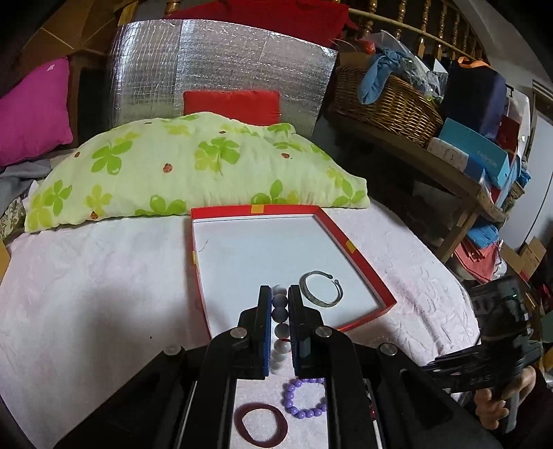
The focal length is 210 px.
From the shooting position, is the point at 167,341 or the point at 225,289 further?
the point at 225,289

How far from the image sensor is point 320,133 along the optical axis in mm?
990

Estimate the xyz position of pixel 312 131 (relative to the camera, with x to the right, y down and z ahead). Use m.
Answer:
(0.177, -0.518, 0.939)

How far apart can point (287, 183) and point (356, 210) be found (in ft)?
0.816

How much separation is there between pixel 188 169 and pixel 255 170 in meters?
0.135

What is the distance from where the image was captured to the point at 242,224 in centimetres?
38.1

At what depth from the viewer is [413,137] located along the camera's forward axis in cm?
61.4

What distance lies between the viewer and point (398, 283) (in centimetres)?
35.9

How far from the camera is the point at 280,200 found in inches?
17.68

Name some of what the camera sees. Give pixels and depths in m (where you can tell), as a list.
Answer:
- red box (349, 244): 0.372 m
- purple bead bracelet (304, 397)
- green-flowered pillow (194, 169): 0.362 m
- maroon band (259, 423)
- silver bangle (321, 288)
- silver foil panel (221, 69): 0.660 m

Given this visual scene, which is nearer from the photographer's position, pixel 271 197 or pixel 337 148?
pixel 271 197

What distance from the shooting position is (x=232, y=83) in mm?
716

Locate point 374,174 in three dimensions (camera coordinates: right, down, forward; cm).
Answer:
(53.0, -33.8, 102.0)

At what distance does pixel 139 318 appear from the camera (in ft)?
0.667

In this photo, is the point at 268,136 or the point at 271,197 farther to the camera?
the point at 268,136

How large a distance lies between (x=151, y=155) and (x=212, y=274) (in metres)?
0.260

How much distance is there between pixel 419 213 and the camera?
2.569 feet

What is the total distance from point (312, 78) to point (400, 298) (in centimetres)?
94.3
